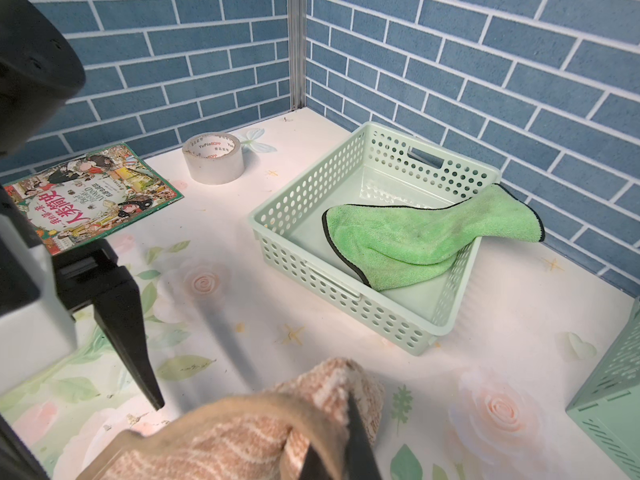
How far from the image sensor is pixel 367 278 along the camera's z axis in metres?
0.36

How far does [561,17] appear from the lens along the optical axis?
347 mm

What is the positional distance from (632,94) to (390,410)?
472 mm

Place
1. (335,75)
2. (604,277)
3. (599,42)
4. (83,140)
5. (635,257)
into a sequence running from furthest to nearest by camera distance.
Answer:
(335,75) → (83,140) → (604,277) → (635,257) → (599,42)

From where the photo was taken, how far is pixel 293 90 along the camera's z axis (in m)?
0.73

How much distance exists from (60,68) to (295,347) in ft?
0.93

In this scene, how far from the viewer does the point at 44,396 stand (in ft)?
0.89

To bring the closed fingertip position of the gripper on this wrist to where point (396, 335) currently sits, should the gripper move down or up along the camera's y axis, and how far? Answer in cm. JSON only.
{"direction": "down", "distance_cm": 5.2}

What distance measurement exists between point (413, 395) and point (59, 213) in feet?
1.81

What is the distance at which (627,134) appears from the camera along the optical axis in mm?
346

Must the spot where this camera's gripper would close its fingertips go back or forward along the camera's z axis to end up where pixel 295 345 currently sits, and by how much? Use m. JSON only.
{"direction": "forward", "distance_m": 0.224}

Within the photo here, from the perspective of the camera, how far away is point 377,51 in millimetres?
545

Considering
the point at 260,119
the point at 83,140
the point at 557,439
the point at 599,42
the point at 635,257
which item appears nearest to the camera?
the point at 557,439

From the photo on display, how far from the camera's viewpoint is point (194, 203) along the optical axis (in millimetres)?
466

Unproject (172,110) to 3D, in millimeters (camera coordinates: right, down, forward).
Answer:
(-309, -254, 586)

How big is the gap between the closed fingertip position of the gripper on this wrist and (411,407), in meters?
0.24

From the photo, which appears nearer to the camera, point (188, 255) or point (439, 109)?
point (188, 255)

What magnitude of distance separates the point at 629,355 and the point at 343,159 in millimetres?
442

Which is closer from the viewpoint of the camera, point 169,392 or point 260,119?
point 169,392

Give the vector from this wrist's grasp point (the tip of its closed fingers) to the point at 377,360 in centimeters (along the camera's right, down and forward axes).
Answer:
(6.4, 7.9, 21.9)

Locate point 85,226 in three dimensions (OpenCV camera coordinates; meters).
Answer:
(-0.348, -0.019, 0.415)

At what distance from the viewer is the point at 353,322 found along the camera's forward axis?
34.1 centimetres

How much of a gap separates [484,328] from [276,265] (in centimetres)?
29.0

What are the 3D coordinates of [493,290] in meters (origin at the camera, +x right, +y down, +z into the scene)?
(0.259, 0.070, 0.390)

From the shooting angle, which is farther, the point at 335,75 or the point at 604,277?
the point at 335,75

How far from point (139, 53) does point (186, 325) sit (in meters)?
0.47

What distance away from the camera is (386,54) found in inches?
21.13
